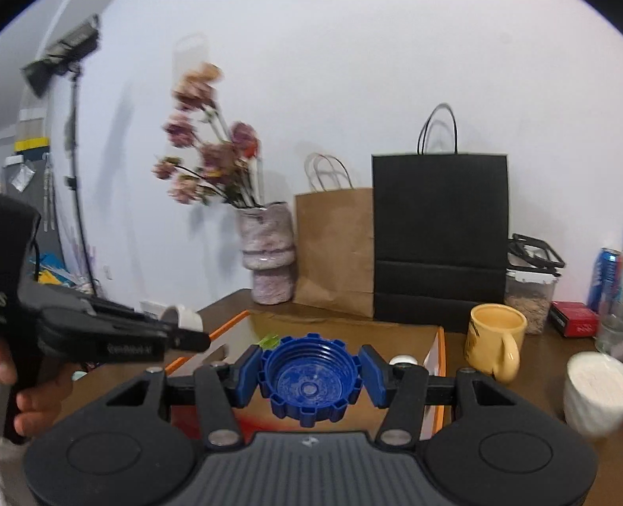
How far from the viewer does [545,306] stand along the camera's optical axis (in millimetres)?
412

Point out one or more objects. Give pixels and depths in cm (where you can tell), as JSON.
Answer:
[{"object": "white cup", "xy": [595, 388]}, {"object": "blue ridged cap", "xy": [311, 376], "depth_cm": 12.5}, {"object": "yellow mug", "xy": [496, 341], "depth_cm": 34.4}]

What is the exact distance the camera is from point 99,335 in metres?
0.120

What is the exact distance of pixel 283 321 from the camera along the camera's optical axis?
1.595 ft

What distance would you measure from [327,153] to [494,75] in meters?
0.431

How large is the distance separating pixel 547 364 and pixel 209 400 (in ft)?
1.673

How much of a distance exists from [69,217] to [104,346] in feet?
7.830

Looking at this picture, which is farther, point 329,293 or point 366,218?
point 329,293

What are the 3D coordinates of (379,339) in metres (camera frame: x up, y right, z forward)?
(-0.130, 0.104, 0.426)

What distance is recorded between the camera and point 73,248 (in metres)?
1.754

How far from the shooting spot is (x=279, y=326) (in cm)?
49.0

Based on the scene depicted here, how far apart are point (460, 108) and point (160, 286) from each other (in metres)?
1.251

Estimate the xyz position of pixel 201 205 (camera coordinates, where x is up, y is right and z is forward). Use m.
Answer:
(0.162, -0.359, 0.911)

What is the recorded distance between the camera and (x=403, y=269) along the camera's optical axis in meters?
0.533

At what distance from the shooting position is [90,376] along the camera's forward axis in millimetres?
412

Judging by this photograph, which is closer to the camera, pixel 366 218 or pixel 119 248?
pixel 366 218

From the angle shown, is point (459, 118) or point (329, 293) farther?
point (329, 293)

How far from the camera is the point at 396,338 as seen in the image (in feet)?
1.360
